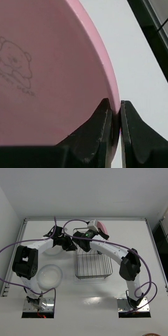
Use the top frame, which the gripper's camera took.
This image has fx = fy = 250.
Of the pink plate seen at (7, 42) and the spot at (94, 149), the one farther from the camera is the pink plate seen at (7, 42).
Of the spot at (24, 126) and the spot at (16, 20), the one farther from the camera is the spot at (24, 126).
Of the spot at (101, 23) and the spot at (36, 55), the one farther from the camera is the spot at (101, 23).
